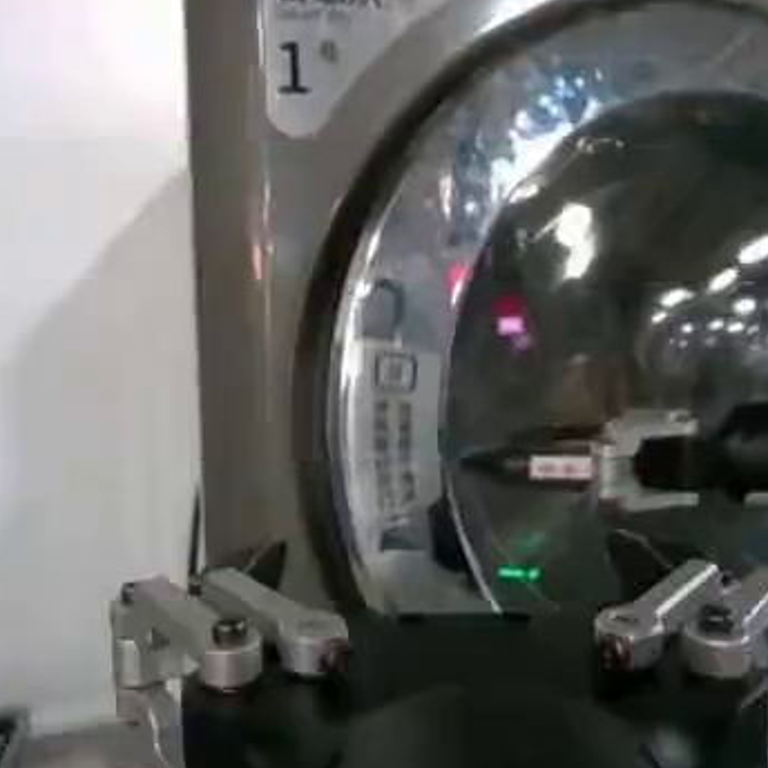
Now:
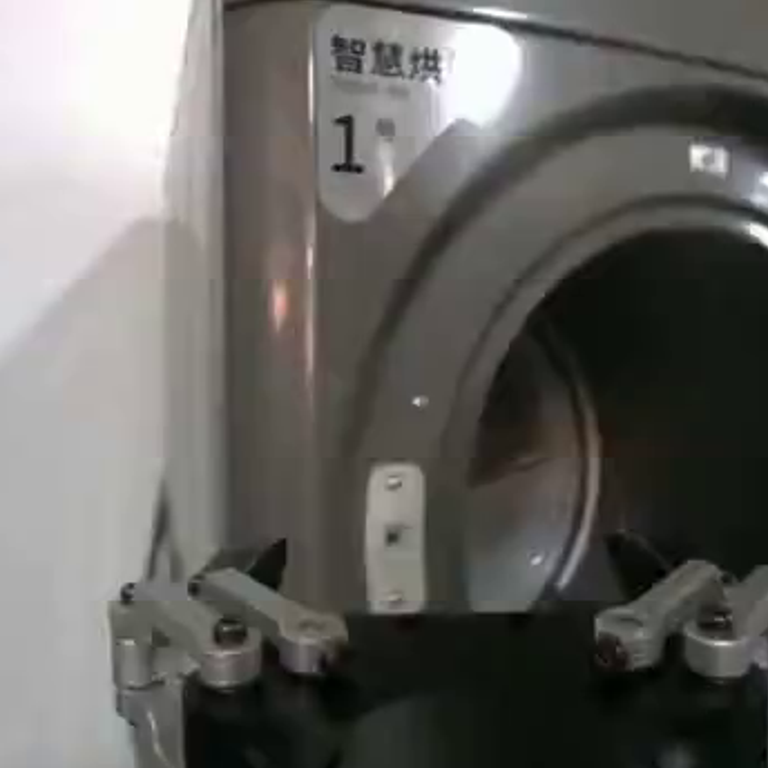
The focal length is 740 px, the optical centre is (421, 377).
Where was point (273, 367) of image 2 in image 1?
[237, 270]
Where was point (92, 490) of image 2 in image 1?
[145, 416]
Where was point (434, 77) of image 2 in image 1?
out of view
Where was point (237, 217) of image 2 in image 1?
[202, 141]
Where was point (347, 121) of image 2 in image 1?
[292, 47]
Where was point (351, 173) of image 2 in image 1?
[297, 94]
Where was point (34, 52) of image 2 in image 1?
[70, 13]
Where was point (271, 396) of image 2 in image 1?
[236, 296]
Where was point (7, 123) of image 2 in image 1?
[50, 83]
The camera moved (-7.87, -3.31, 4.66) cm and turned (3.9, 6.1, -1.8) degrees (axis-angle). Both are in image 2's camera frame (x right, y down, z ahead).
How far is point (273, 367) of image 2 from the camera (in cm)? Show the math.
Match in image 1: (237, 270)
Lens distortion: small
Without the rotation = (237, 270) rotated by (-3.9, -6.1, 1.8) degrees = (155, 311)
Disparity in x = 155 - 273 = -118 px
Pixels from centre = 155 - 421 = -266 px
Depth = (focal length · move right - pixels from centre · move ahead) / disparity = (740 · (-7.87) - (-266) · 4.66) / (-118) = (-5823.8 - (-1239.56)) / (-118) = -4584.24 / (-118) = 38.8 cm
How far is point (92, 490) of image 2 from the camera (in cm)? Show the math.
Match in image 1: (145, 416)
Lens distortion: small
Without the rotation = (145, 416) rotated by (-3.9, -6.1, 1.8) degrees = (47, 459)
Disparity in x = 47 - 92 = -45 px
Pixels from centre = 47 - 421 = -374 px
Depth = (focal length · move right - pixels from centre · move ahead) / disparity = (740 · (-7.87) - (-374) · 4.66) / (-45) = (-5823.8 - (-1742.84)) / (-45) = -4080.96 / (-45) = 90.7 cm
